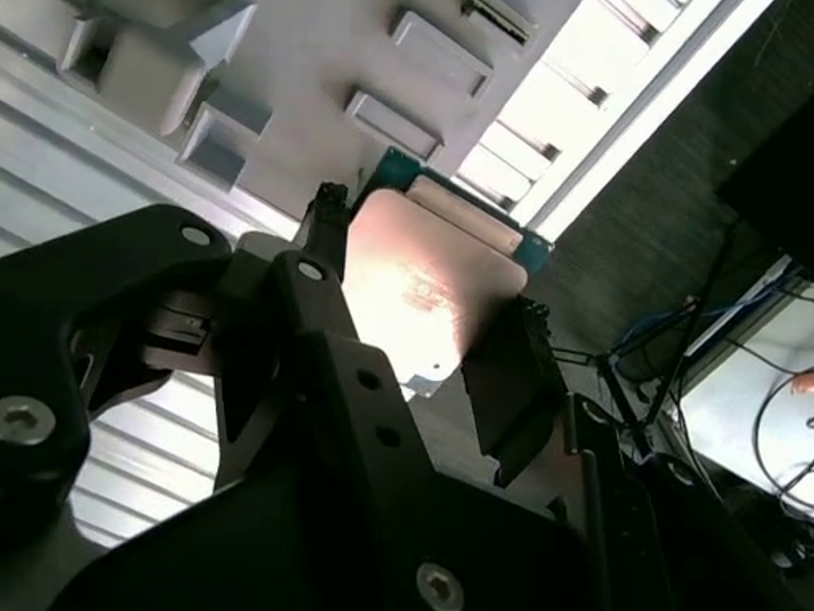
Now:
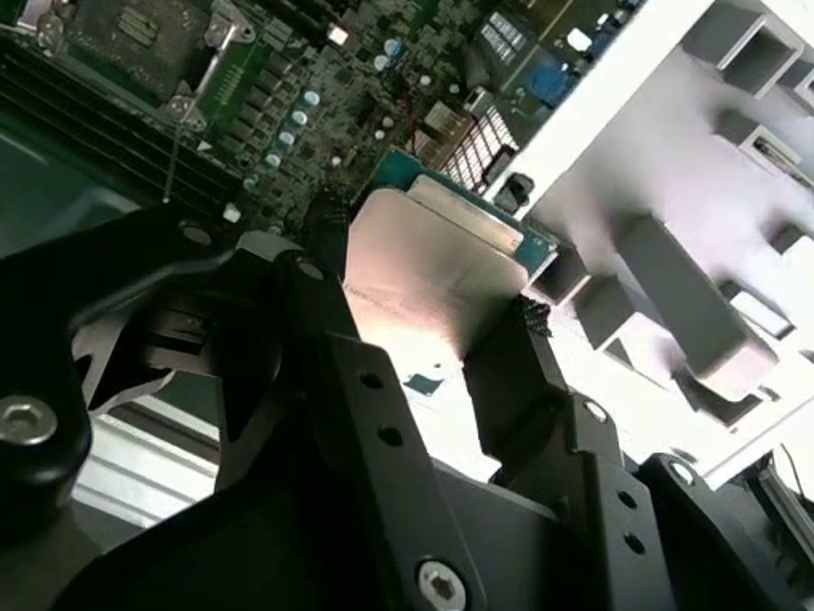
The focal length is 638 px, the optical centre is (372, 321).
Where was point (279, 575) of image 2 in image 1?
on the gripper
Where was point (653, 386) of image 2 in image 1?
hidden
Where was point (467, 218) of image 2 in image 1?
moved
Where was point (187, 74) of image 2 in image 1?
out of view
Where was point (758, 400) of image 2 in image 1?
hidden
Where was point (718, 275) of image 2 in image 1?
[340, 79]
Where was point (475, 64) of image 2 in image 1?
out of view
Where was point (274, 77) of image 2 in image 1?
out of view
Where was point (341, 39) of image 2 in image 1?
out of view
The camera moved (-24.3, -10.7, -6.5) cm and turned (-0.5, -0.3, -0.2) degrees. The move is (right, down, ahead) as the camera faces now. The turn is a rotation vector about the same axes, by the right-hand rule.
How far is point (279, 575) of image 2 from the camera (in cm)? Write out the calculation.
Match in image 1: it moves with the camera, so can't triangulate
Estimated depth ≈ 6.5 cm
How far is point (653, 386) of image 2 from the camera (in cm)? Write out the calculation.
Match in image 1: hidden, so can't triangulate
Estimated depth ≈ 47.3 cm
